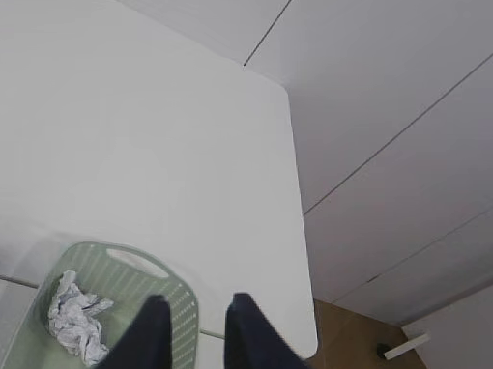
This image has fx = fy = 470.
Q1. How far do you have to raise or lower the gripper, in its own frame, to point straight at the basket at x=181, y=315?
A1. Down: 9.0 inches.

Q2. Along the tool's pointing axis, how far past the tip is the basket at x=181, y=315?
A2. 11.7 inches.

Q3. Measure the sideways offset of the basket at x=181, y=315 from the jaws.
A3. Left: 0.4 inches.

